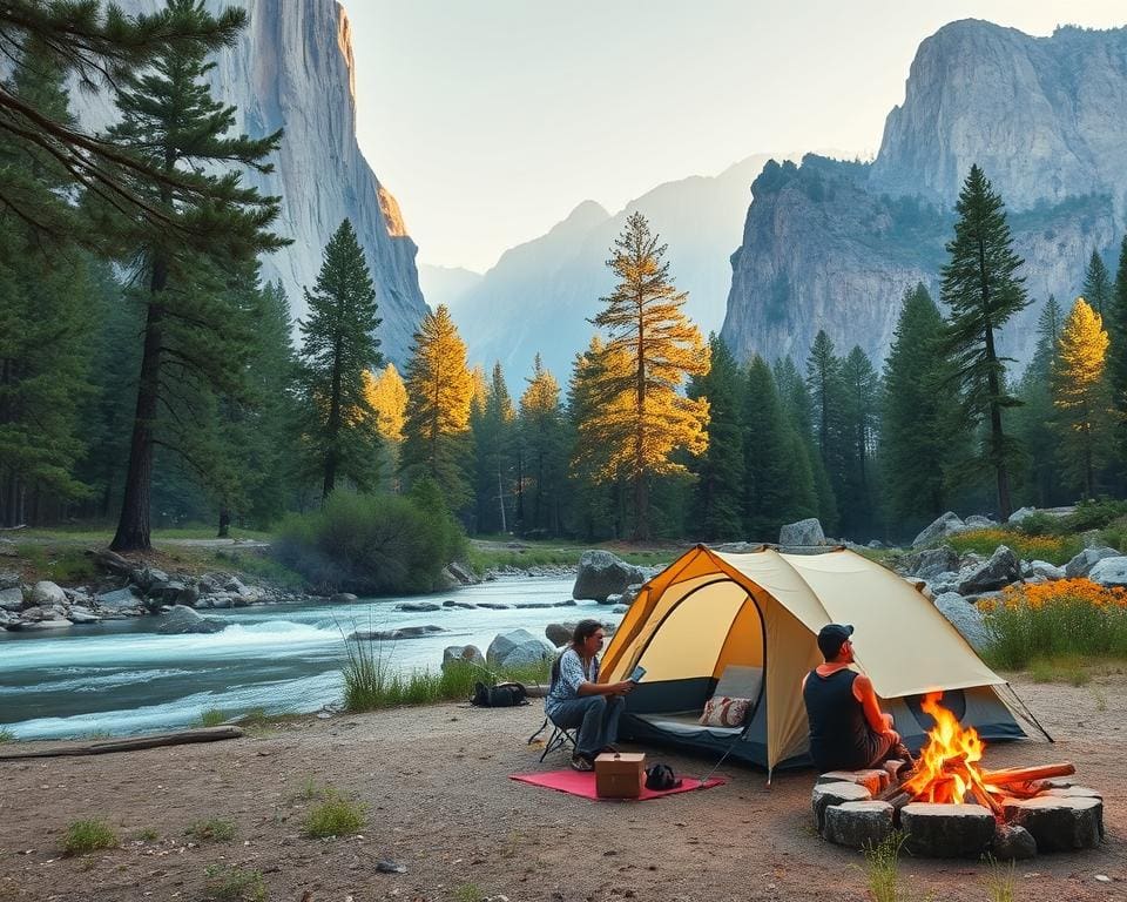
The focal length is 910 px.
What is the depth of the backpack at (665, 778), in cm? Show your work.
Endpoints: (645, 780), (680, 780)
Real span: about 25.8 cm
Span in pixels = 680 - 645 = 35 px
Distance from the camera = focal length * real span / span in pixels = 910 * 25.8 / 35 = 670.8 cm
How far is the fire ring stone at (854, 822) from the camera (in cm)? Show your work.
Endpoints: (823, 825), (894, 825)
Real span: about 38.7 cm
Span in pixels = 894 - 823 = 71 px
Distance from the camera = focal length * real span / span in pixels = 910 * 38.7 / 71 = 496.0 cm
